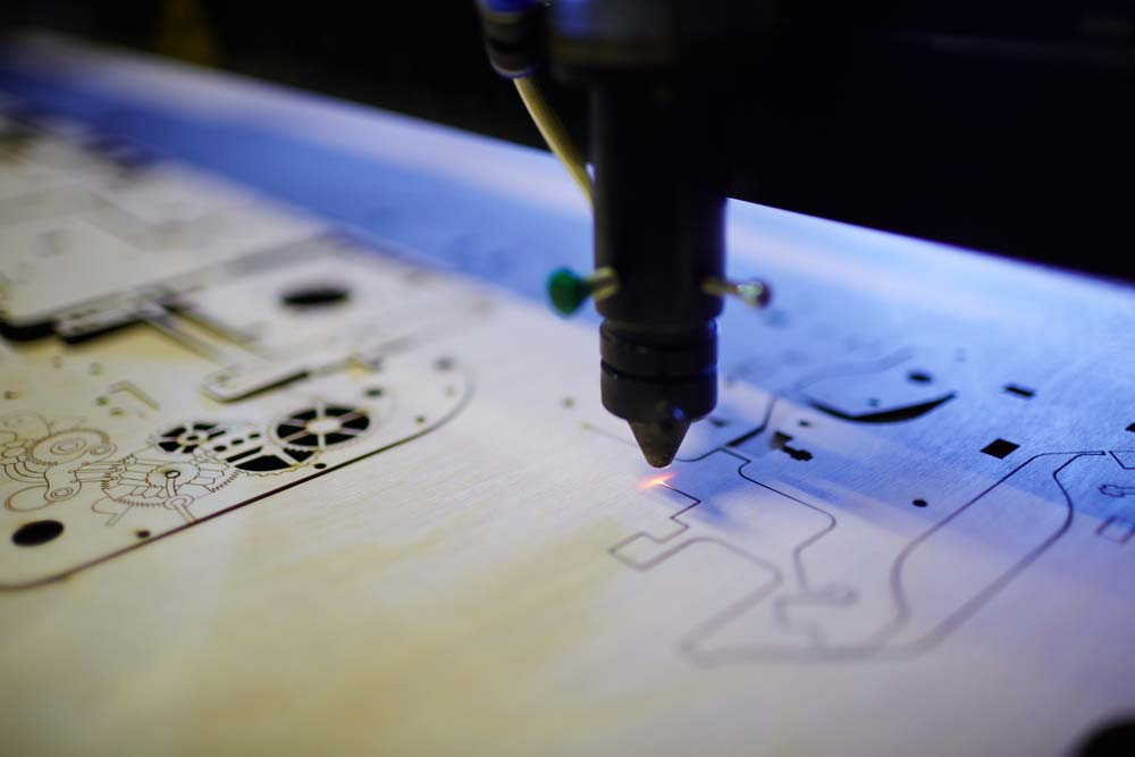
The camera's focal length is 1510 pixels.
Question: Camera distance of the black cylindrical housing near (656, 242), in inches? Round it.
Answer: I'd say 12in.

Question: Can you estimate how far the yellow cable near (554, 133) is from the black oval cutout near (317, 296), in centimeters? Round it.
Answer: I get 15cm.

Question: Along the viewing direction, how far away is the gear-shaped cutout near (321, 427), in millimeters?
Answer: 378mm.

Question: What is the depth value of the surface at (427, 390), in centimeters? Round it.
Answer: The camera is 40cm from the surface at (427, 390).

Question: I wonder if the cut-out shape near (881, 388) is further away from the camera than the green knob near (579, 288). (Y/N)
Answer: Y

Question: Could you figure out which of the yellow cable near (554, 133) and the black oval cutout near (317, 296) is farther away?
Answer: It would be the black oval cutout.

